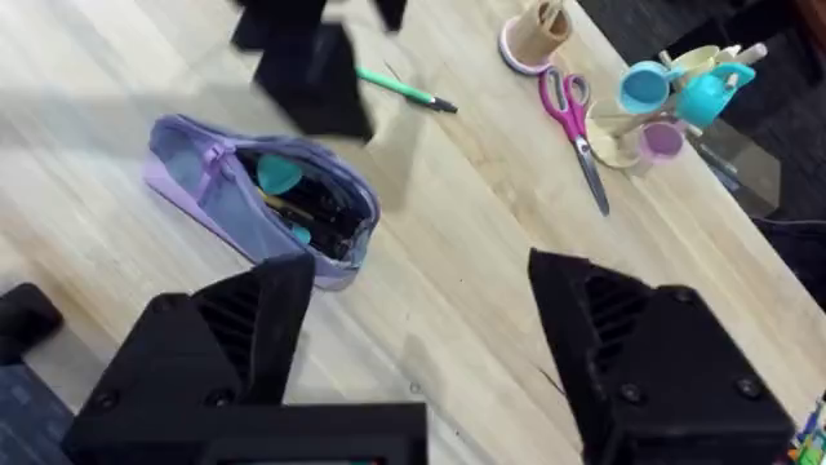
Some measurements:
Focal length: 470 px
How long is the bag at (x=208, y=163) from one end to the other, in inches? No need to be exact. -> It's about 8 in long.
